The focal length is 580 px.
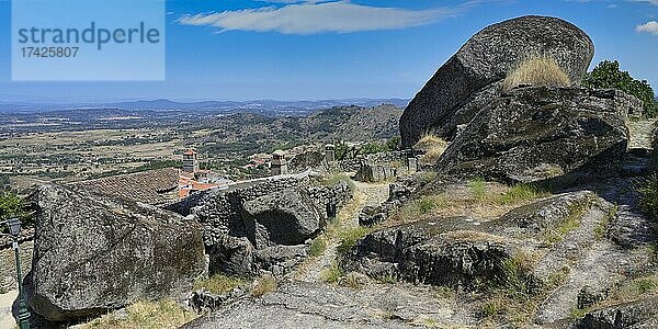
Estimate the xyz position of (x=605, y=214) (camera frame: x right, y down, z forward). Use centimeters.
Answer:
(427, 77, 898)

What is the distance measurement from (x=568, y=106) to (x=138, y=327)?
10.1 meters

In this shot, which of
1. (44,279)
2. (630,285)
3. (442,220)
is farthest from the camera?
(44,279)

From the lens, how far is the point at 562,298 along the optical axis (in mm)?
6699

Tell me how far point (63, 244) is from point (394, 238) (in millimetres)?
6997

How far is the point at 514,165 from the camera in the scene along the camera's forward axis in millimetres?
11609

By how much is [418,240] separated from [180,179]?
774 inches

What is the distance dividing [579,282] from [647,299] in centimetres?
142

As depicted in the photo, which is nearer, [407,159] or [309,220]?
[309,220]

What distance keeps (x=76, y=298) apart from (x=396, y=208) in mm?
6626

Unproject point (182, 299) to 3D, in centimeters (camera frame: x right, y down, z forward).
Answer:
(-301, 279, 1198)

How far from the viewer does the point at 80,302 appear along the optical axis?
11.6 m

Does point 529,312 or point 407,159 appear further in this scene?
point 407,159

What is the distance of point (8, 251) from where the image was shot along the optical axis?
17391 mm

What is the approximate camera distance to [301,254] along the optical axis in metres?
11.9

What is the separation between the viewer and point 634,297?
19.7 ft

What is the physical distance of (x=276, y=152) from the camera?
19.3m

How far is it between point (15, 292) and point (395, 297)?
13.4 meters

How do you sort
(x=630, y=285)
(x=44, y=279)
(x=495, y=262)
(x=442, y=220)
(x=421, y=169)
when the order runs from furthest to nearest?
(x=421, y=169), (x=44, y=279), (x=442, y=220), (x=495, y=262), (x=630, y=285)

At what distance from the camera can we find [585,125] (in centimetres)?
1211

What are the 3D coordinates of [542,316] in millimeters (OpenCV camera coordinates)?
(2353, 1676, 6422)

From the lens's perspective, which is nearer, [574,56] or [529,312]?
[529,312]

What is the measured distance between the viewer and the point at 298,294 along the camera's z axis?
299 inches
